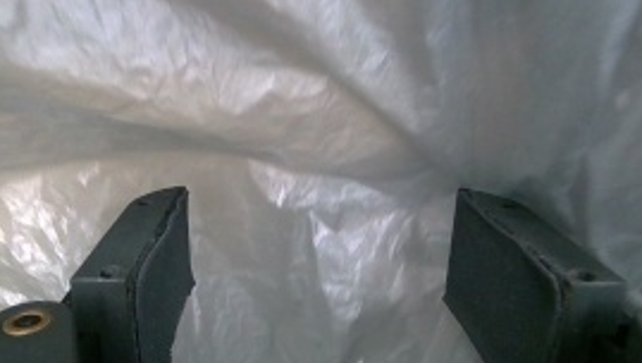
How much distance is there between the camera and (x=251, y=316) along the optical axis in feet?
0.496

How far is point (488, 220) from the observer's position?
3.71 inches

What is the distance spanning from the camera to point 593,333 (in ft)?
0.244

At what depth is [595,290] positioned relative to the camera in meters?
0.073

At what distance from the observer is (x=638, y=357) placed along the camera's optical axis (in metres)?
0.066

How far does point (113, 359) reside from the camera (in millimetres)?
72

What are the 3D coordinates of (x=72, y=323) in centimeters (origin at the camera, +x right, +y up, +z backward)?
(-3.2, -1.9, -6.4)

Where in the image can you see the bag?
(309,132)

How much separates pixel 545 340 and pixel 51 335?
0.222 feet

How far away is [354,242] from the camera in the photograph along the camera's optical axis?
0.465ft

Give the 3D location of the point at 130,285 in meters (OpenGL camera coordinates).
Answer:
(-0.027, -0.015, -0.071)

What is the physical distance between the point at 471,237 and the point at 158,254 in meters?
0.057

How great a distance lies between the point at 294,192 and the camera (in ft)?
0.465
